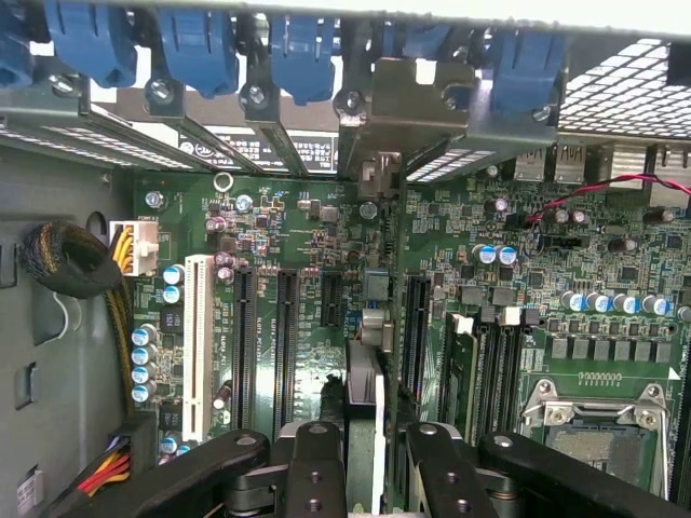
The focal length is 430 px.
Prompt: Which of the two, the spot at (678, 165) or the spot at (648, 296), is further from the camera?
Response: the spot at (648, 296)

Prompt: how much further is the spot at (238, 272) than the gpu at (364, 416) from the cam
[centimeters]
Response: 7.2 centimetres

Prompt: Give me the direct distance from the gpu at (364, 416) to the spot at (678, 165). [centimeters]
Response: 16.5 centimetres

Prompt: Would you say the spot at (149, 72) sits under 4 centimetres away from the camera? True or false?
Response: false

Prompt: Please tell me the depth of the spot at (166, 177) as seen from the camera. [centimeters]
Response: 20.0 centimetres

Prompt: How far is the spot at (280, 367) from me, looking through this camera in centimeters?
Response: 20.8 centimetres

